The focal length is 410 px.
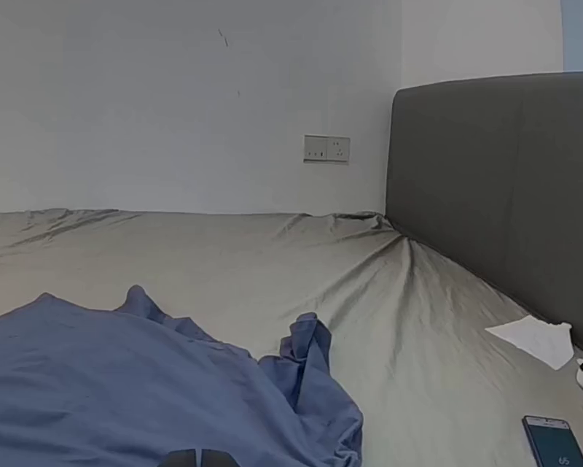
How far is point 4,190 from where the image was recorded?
132.6 cm

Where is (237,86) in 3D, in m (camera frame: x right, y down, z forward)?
(-0.179, -0.531, 1.431)

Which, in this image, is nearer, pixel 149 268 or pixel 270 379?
pixel 270 379

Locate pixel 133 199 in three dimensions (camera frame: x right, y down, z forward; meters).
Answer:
(-0.577, -0.133, 1.448)

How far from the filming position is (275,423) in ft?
1.306

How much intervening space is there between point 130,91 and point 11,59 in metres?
0.494

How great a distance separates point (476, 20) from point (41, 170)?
1.547 m

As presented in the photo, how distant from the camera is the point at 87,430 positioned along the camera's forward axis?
37.0 cm

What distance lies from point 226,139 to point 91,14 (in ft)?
2.259

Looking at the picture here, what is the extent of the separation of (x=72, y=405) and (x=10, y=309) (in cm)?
33.8

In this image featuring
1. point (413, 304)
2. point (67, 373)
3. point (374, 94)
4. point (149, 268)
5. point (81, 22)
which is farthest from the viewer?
point (374, 94)

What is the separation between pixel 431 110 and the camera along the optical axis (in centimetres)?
123.5

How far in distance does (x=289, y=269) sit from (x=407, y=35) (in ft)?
3.540

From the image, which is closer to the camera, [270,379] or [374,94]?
[270,379]

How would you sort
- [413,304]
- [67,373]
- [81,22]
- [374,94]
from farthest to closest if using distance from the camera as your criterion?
[374,94]
[81,22]
[413,304]
[67,373]

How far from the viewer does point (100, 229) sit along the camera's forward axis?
3.875ft

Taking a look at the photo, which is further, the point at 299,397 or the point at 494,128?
the point at 494,128

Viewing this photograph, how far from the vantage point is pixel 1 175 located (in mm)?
1310

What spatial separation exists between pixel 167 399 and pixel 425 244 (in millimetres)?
1022

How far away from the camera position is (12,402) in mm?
384

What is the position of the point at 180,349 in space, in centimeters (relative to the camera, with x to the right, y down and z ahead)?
(-15.5, 16.4, 55.5)

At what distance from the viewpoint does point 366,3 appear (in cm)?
144.6

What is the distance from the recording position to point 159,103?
1.388m
